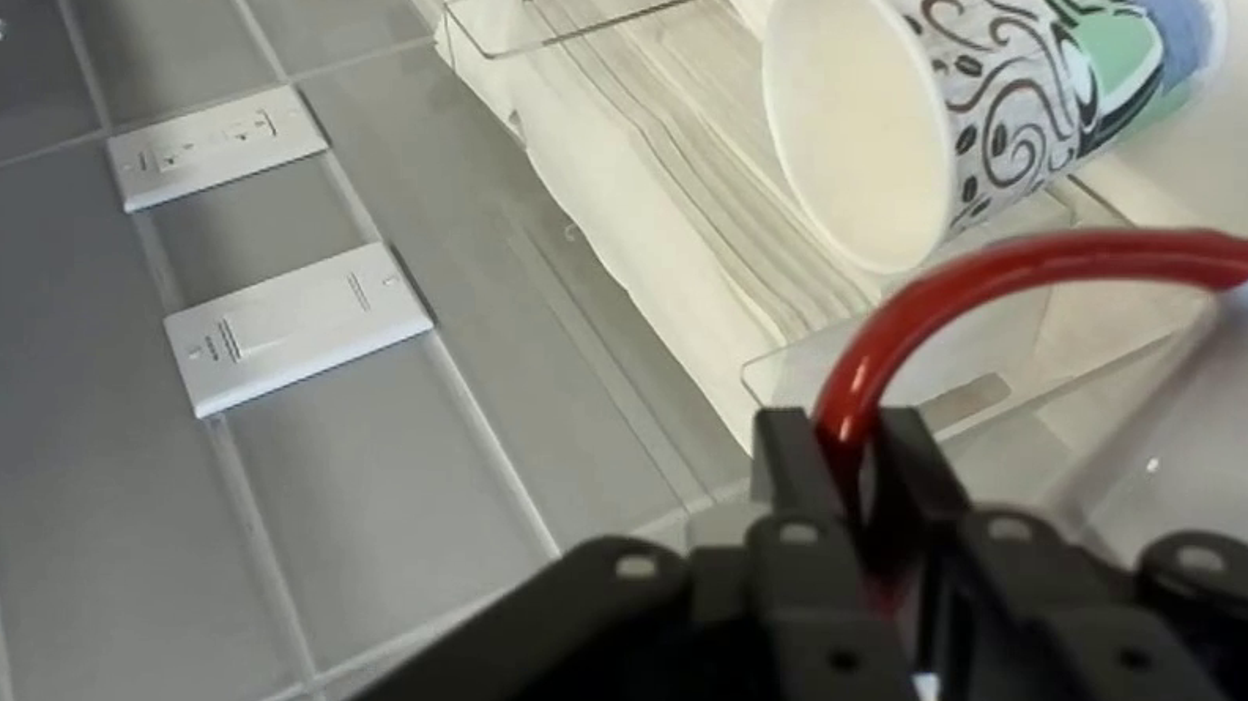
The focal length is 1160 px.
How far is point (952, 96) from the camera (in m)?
0.29
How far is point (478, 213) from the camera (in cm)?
60.1
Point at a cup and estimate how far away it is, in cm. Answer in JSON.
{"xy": [962, 68], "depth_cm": 29.0}
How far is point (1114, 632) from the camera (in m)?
0.10
